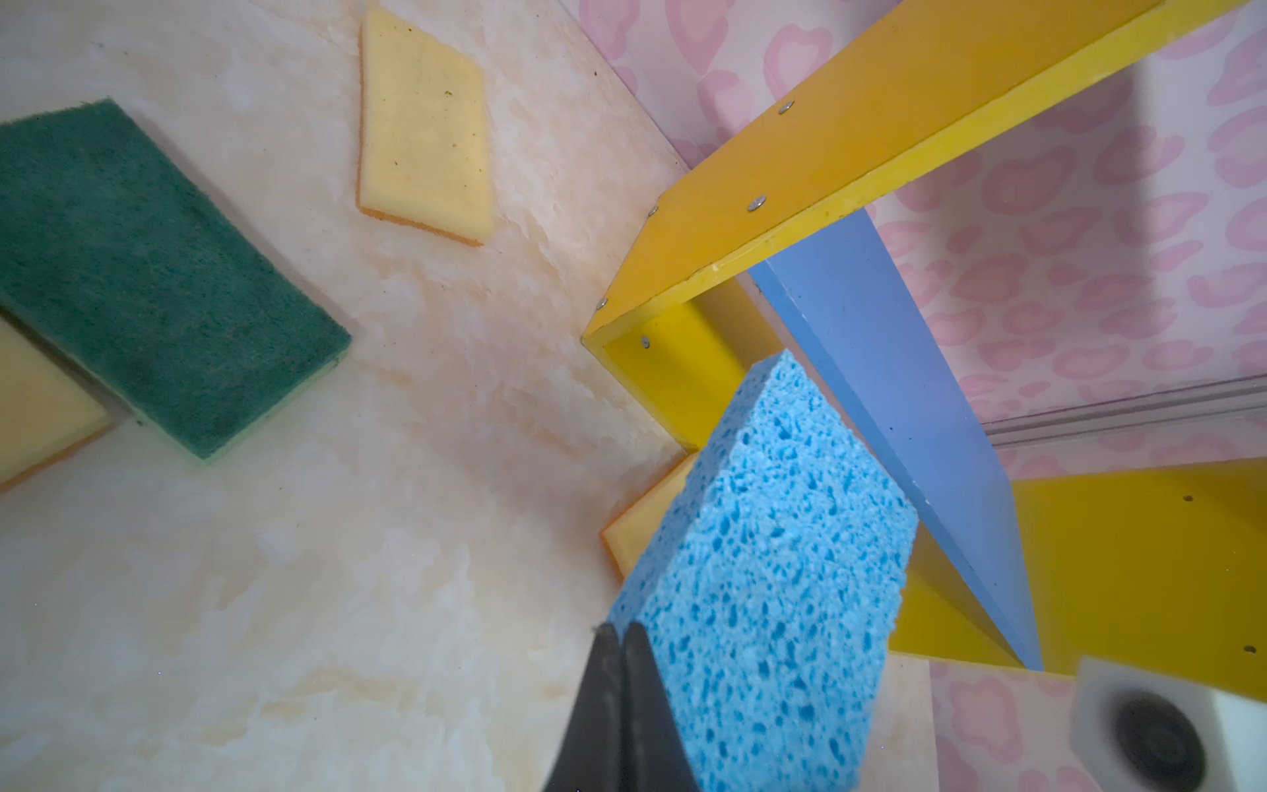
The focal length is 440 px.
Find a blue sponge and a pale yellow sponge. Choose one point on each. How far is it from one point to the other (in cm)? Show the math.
Blue sponge: at (763, 587), depth ≈ 11.5 cm
Pale yellow sponge: at (424, 185), depth ≈ 24.5 cm
Difference in the image plane ≈ 21.2 cm
Depth difference = 24.5 - 11.5 = 13.0 cm
Straight-line distance = √(difference in the image plane² + depth difference²) = √(21.2² + 13.0²) = 24.9 cm
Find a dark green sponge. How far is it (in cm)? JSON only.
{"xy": [134, 276], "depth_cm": 16.0}
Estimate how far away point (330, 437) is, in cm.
20.6
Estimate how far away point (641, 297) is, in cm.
28.6
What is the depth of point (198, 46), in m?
0.207
